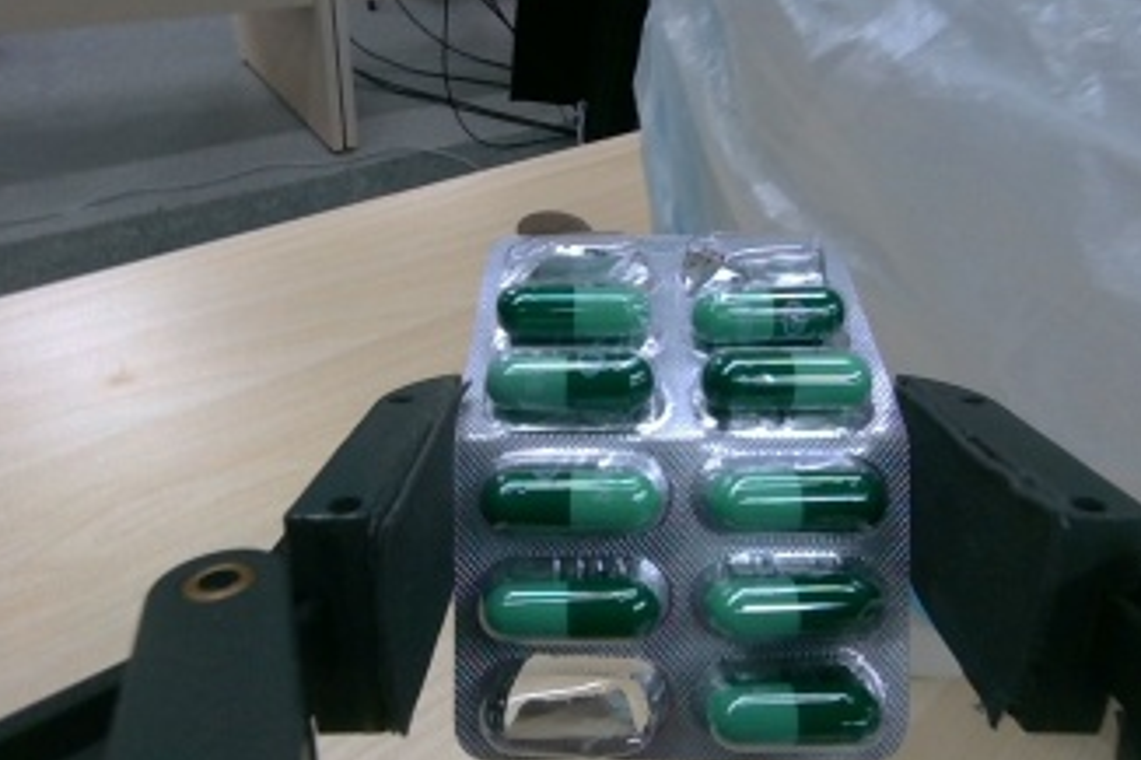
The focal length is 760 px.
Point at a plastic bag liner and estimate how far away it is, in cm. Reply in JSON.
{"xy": [1062, 138], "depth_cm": 13.4}
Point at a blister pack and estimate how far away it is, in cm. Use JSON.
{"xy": [684, 450], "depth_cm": 8.7}
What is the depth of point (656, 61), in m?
0.201
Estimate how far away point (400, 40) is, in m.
1.988
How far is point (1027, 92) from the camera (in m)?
0.135
